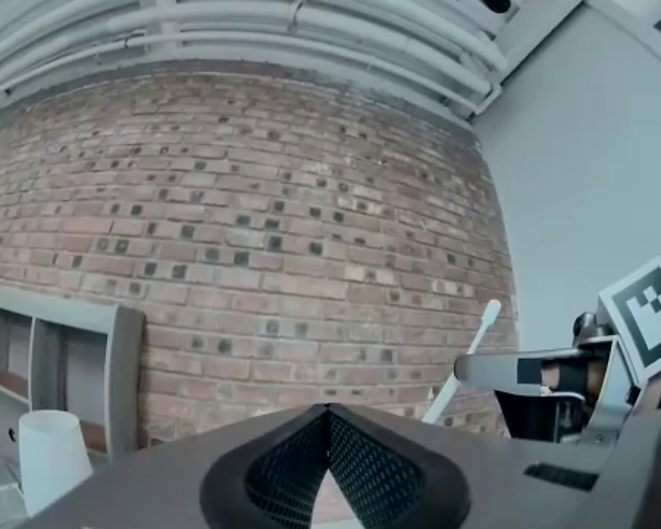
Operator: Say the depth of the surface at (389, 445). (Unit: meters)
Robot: Somewhere near 0.055 m.
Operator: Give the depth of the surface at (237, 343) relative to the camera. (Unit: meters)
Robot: I'd say 0.501 m.
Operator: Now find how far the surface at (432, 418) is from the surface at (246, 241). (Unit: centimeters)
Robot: approx 57.7 cm
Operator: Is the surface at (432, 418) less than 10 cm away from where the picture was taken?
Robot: No.
